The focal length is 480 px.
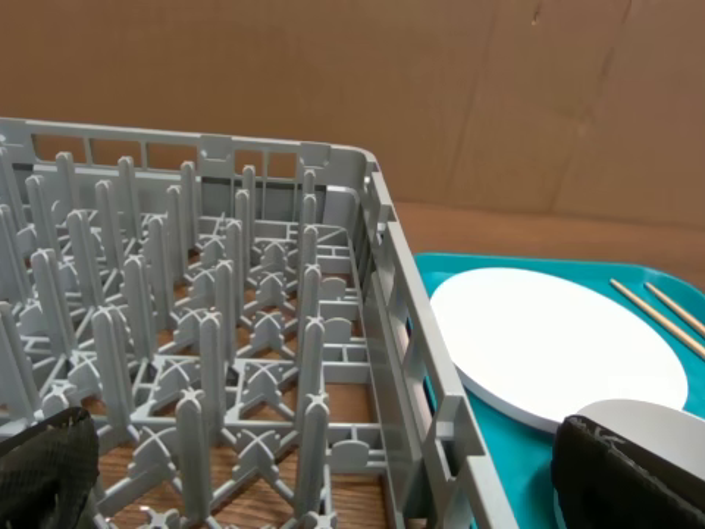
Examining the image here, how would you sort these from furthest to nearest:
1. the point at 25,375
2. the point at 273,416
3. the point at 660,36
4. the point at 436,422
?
the point at 660,36, the point at 273,416, the point at 25,375, the point at 436,422

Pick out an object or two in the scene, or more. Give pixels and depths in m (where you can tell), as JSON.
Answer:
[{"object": "plate", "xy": [561, 346], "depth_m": 0.392}, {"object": "rack", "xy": [152, 265]}]

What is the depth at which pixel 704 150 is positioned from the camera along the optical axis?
610mm

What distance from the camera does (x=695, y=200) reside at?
0.646 m

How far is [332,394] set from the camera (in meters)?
0.320

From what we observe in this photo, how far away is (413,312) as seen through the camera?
0.825ft

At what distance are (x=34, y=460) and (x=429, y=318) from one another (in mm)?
194

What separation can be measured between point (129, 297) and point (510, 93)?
0.476 m

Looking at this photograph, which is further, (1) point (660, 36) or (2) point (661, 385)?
(1) point (660, 36)

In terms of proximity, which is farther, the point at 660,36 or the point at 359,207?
the point at 660,36

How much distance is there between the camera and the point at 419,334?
240 millimetres

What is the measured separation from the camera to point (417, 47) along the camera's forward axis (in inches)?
20.84

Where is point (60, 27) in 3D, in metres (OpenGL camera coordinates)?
(-0.323, 0.263, -0.507)

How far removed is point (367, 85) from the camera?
54.9cm

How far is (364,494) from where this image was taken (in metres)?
0.263

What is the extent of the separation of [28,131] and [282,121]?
10.38 inches

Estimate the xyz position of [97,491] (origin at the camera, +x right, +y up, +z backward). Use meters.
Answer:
(-0.129, -0.115, -0.232)

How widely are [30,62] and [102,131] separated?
0.201m
